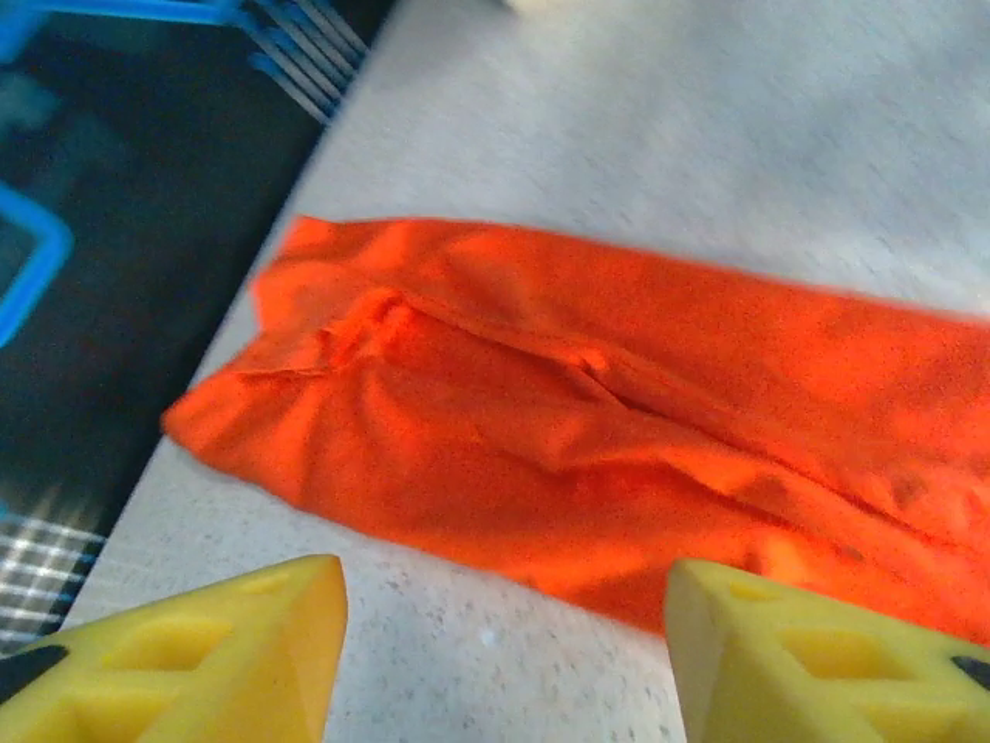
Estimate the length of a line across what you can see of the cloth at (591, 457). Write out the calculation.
True size ≈ 19.2 cm
Endpoints: (562, 598), (634, 253)
Size in the image = √((634 − 562)² + (598 − 253)²) = 352 px
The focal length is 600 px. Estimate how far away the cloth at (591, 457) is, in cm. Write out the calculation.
Depth = focal length × true size / size in the image = 600 × 19.2 / 352 = 32.7 cm
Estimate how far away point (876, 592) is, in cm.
20.8
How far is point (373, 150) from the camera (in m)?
0.594
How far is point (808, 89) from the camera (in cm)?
33.6
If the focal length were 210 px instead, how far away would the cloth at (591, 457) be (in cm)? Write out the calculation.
Depth = focal length × true size / size in the image = 210 × 19.2 / 352 = 11.5 cm
